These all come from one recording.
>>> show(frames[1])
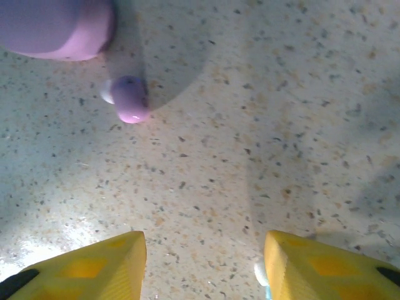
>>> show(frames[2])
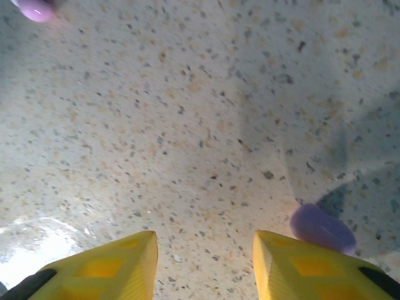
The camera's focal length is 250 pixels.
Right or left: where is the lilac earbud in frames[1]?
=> left
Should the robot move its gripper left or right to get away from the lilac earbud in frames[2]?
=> right
